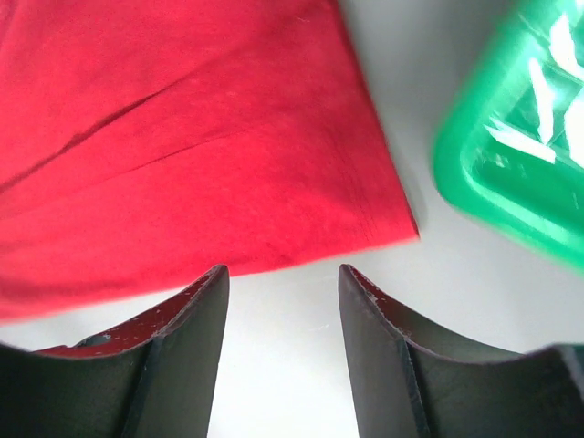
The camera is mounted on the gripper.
**Question:** For this image, determine the depth of the green tray at pixel (520, 137). I need it in mm. Number only.
**Answer:** 145

**Question:** For this image, determine the depth of point (101, 74). I need it in mm. Number only.
**Answer:** 189

**Question:** For this image, determine the depth of point (453, 204). I need it in mm. Number only.
**Answer:** 113

**Question:** For this image, determine the depth of point (33, 261). I need it in mm. Number only.
**Answer:** 294

**Question:** For this image, determine the depth of point (547, 163). I need it in mm. Number only.
**Answer:** 147

**Question:** For this image, determine the depth of point (464, 350). I need it in mm. Number only.
**Answer:** 65

**Question:** which is nearer, point (379, 45) or point (365, 401)
**Answer:** point (365, 401)

**Question:** Can you measure point (101, 74) to the green tray at pixel (520, 137)? I need it in mm. Number only.
**Answer:** 205

